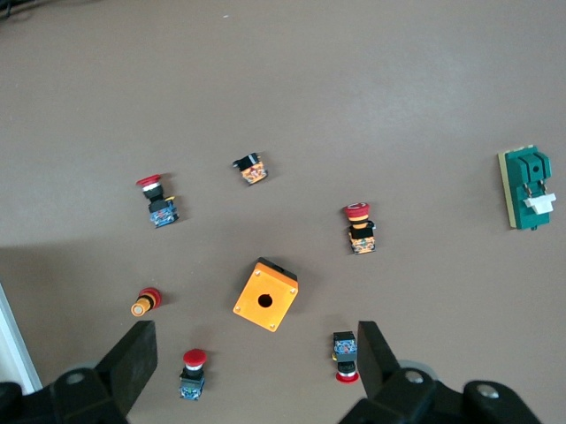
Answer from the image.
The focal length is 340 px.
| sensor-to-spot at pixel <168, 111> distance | 52.4 centimetres. |
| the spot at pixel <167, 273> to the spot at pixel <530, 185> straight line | 57.6 centimetres. |
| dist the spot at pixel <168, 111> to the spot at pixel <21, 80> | 23.1 centimetres. |
